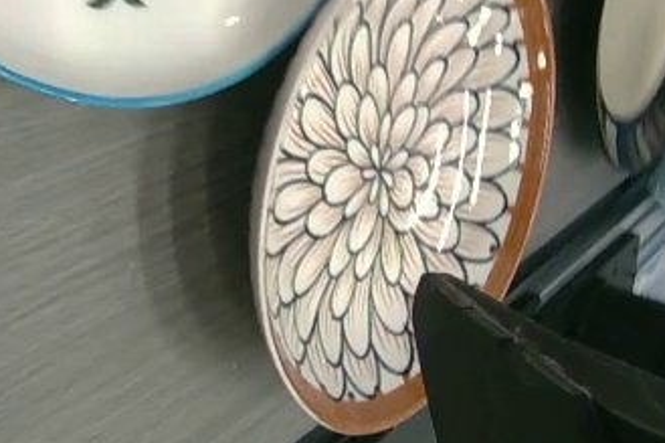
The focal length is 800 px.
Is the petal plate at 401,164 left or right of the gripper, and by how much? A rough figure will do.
Right by 8 cm
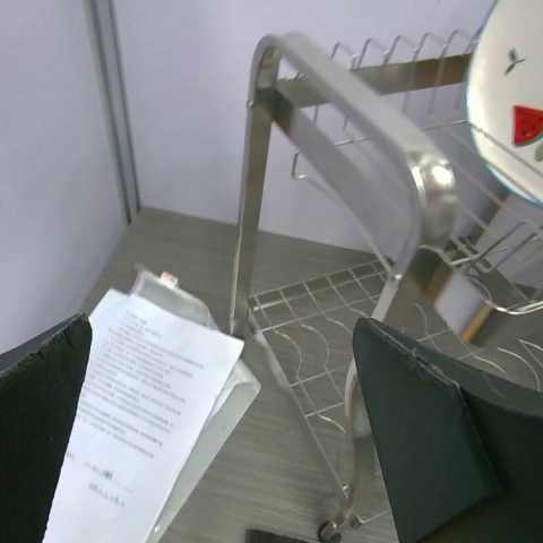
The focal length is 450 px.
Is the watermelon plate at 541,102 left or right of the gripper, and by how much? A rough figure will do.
Right by 24 cm
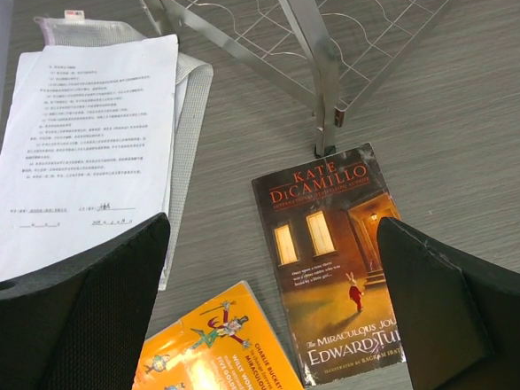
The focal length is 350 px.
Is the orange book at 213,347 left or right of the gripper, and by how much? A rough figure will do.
Left by 6 cm
